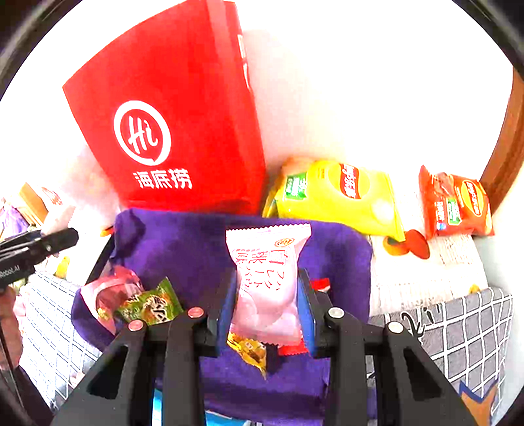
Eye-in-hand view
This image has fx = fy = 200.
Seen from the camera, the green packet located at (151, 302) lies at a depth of 6.7 inches.
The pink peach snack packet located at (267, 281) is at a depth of 4.2 inches.
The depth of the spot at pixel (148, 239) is 10.7 inches.
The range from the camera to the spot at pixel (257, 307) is 4.0 inches.
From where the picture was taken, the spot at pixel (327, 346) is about 2.5 inches away.
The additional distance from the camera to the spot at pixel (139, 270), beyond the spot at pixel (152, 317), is 3.0 inches.
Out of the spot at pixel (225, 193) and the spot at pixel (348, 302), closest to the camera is the spot at pixel (348, 302).
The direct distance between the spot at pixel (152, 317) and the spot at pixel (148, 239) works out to 5.7 inches.
